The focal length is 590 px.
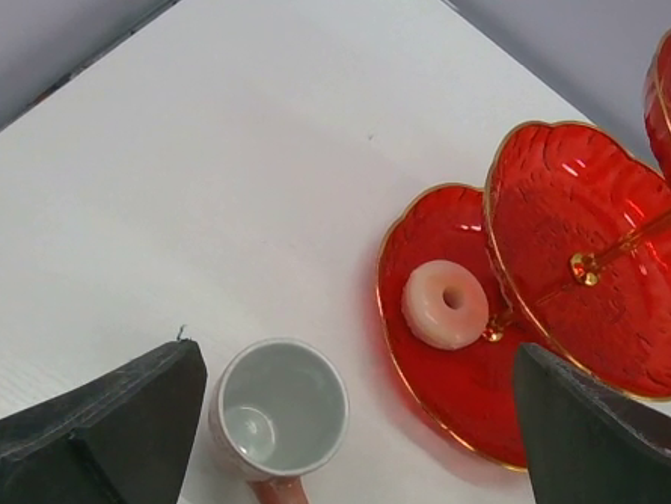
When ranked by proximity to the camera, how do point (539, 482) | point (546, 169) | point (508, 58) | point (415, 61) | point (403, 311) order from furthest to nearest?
1. point (508, 58)
2. point (415, 61)
3. point (403, 311)
4. point (546, 169)
5. point (539, 482)

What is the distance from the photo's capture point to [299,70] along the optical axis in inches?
20.73

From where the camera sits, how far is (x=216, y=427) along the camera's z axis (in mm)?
283

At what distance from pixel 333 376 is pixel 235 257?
14.7 cm

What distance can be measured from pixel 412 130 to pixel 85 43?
0.276 meters

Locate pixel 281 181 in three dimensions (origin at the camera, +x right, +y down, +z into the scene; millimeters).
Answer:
(-41, -54, 464)

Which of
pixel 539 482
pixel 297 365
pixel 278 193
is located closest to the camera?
pixel 539 482

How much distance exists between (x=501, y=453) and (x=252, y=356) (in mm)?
200

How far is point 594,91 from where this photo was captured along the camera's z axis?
2.212ft

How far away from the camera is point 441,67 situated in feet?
1.986

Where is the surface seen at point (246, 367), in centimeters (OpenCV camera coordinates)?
(-4.6, 6.0, 30.5)

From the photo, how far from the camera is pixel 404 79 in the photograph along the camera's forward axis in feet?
1.886

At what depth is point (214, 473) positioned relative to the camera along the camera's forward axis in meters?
0.348

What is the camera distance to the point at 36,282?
363 millimetres

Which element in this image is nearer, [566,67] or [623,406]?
[623,406]

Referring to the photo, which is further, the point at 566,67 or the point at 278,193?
the point at 566,67

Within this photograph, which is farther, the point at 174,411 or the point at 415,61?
the point at 415,61

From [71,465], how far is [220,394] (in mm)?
196

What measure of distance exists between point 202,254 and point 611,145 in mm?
284

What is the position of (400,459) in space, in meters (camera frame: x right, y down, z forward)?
(0.044, 0.142, 0.395)

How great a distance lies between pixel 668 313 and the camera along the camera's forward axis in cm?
37.4

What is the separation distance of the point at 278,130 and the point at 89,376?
0.786ft

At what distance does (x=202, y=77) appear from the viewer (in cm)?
48.3
